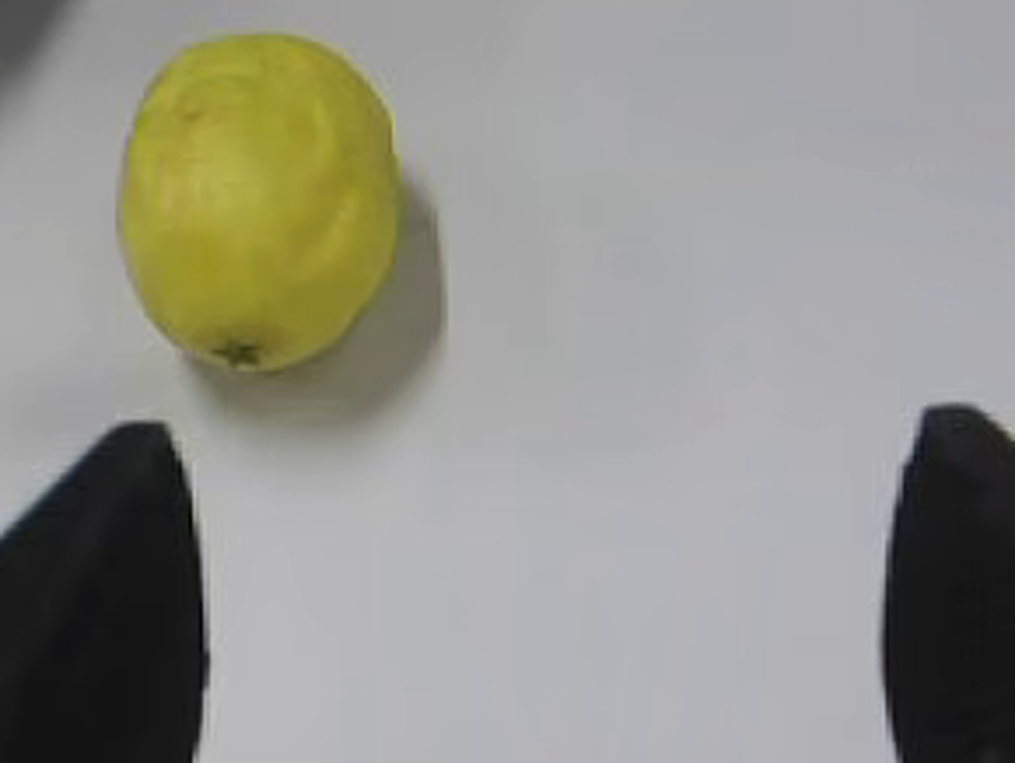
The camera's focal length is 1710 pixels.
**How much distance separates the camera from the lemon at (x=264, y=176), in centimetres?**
Close to 33.1 centimetres.

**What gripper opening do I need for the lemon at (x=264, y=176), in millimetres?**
That'd be about 54 millimetres.

